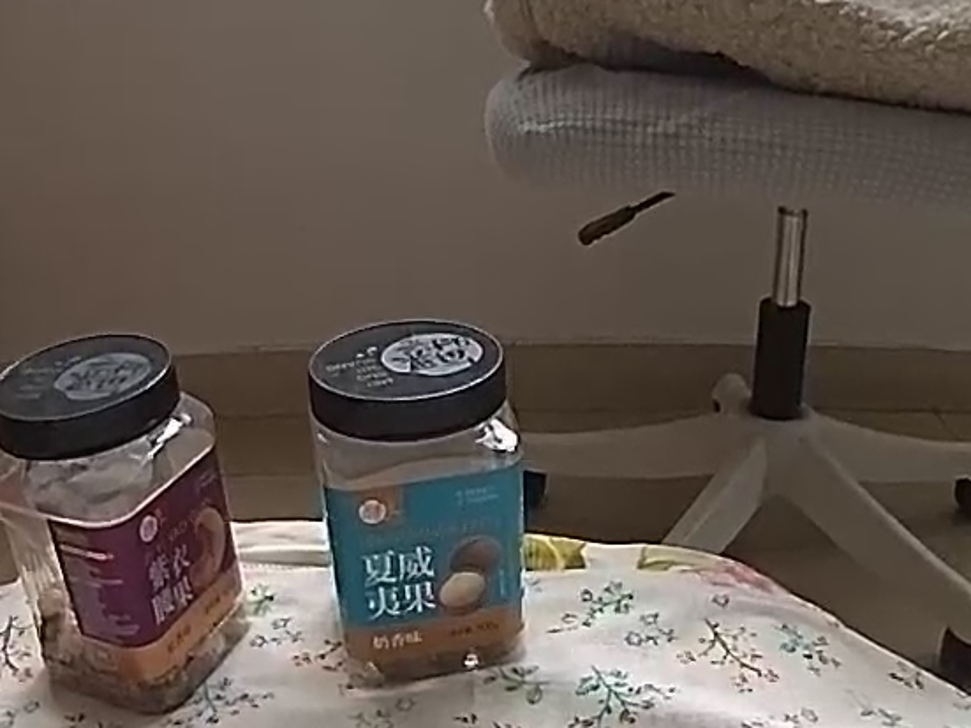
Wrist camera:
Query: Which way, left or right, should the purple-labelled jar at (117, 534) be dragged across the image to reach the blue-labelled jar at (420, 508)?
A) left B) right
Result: B
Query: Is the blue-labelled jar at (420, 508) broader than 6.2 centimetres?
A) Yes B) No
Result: A
